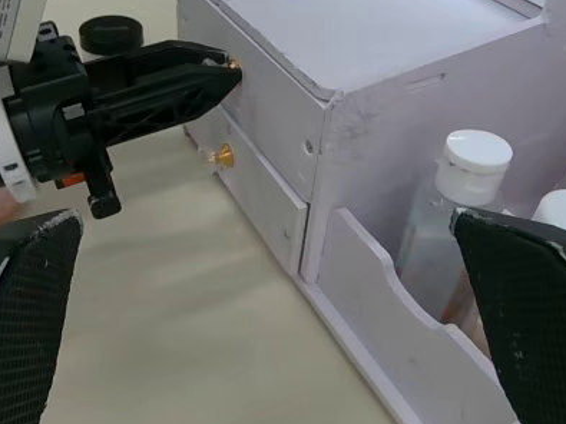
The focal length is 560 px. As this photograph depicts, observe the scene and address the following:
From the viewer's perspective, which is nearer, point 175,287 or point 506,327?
point 506,327

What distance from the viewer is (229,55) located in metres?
0.278

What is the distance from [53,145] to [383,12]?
163mm

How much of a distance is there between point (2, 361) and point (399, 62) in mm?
200

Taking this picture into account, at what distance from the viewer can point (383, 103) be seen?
8.84 inches

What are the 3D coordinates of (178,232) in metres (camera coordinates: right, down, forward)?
(-0.059, 0.011, 0.314)

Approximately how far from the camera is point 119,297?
27.9 centimetres

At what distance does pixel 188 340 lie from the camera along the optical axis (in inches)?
10.48

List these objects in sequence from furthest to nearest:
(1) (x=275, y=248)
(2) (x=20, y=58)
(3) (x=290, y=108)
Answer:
1. (1) (x=275, y=248)
2. (3) (x=290, y=108)
3. (2) (x=20, y=58)

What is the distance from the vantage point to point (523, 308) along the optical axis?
8.6 centimetres

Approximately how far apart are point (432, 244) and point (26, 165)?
16.6cm

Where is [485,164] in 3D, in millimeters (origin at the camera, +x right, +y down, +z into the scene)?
(68, -17, 200)

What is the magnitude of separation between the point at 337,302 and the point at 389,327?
0.036 m

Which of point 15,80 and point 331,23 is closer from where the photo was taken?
point 15,80

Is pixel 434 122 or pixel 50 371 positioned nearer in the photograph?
pixel 50 371

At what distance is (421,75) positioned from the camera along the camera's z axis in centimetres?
22.6

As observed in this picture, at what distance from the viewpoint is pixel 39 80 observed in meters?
0.214

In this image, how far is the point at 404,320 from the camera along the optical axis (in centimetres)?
22.3

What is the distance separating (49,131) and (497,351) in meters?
0.183

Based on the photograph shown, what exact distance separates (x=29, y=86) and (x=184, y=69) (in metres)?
0.070

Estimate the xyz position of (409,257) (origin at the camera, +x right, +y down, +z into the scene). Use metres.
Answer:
(0.052, 0.018, 0.243)

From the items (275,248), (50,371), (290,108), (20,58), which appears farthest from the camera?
(275,248)

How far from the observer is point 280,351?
0.268 metres
